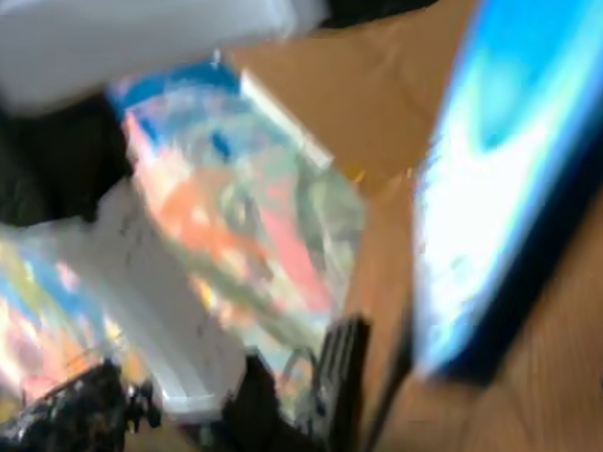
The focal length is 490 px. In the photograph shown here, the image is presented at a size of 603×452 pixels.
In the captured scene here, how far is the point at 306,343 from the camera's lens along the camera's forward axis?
1.24 metres

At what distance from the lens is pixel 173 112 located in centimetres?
96.9

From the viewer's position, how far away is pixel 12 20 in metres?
0.23

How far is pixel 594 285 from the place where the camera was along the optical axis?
0.39m

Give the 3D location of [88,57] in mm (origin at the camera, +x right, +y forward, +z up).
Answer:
(-98, 233, 79)

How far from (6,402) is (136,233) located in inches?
62.15

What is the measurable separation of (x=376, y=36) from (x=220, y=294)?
2.390 feet

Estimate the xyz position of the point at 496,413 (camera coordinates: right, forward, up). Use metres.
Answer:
(0.160, 0.386, -0.154)

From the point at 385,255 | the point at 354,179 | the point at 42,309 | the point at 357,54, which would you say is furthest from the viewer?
the point at 42,309

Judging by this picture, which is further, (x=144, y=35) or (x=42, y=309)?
(x=42, y=309)

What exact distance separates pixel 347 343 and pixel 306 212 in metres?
0.48

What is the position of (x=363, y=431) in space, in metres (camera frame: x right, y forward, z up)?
(0.065, 0.498, -0.211)

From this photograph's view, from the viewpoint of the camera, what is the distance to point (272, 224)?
1.07 meters

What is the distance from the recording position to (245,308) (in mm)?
1228

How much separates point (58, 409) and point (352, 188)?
0.91 meters

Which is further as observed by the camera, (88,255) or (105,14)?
(88,255)

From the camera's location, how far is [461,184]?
0.272 ft

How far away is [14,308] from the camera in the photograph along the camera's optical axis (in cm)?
148.7

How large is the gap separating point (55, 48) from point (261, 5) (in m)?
0.10

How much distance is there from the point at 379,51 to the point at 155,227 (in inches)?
22.03

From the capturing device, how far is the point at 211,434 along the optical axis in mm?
409

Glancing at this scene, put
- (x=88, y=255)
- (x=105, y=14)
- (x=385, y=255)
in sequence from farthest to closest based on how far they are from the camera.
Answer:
(x=385, y=255), (x=88, y=255), (x=105, y=14)
